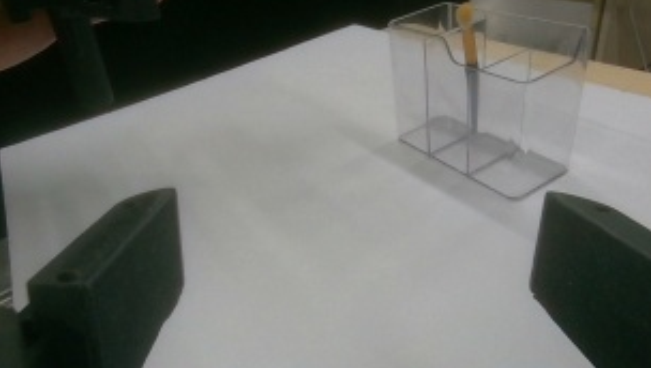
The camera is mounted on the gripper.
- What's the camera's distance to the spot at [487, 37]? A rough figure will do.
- Roughly 34 cm.
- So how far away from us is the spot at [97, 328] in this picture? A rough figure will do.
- Somewhere near 6 cm.
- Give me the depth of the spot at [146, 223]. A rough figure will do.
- Roughly 8 cm from the viewpoint.
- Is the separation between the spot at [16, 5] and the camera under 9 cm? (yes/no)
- no
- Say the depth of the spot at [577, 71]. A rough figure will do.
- That's 28 cm.
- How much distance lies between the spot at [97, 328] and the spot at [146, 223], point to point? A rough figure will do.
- I'd say 2 cm.
